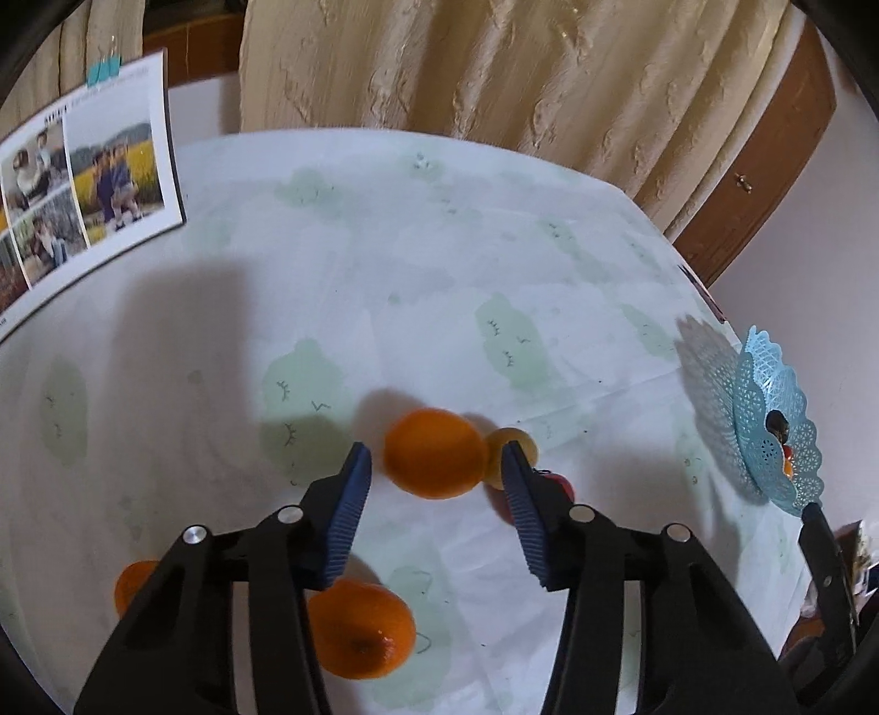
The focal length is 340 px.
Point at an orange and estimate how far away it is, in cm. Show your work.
Position in the image: (434, 454)
Edge pixels: (382, 448), (487, 459)
Apparent size = √((487 − 382)² + (459 − 448)²) = 106 px
Real size ≈ 4.1 cm
Depth = focal length × real size / apparent size = 340 × 4.1 / 106 = 13.2 cm
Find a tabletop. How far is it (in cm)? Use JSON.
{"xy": [385, 248], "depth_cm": 21.6}
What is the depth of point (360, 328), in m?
0.177
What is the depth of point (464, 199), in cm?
27.7
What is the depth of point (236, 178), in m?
0.223
